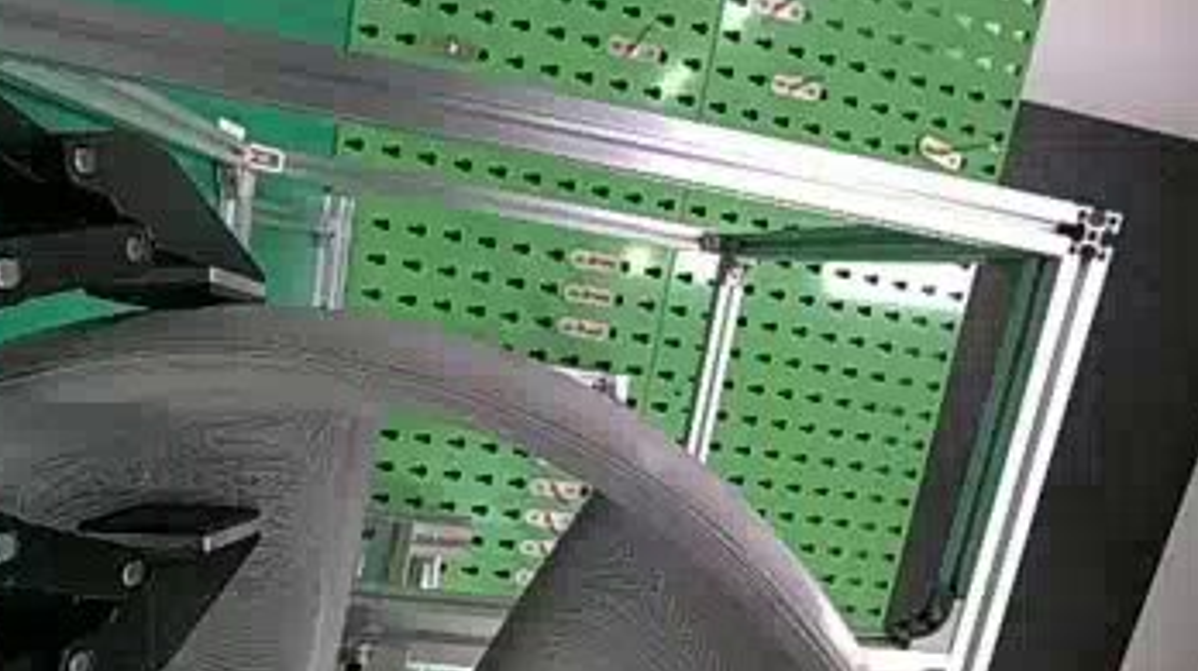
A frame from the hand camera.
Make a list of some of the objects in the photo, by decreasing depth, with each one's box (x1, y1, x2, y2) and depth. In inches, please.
- green pegboard: [709, 262, 974, 633], 46.6 in
- green pegboard: [640, 189, 840, 440], 45.3 in
- green pegboard: [348, 200, 671, 595], 43.0 in
- green pegboard: [337, 124, 682, 220], 41.6 in
- aluminum profile frame: [313, 193, 355, 310], 39.7 in
- aluminum profile frame: [685, 258, 747, 465], 25.8 in

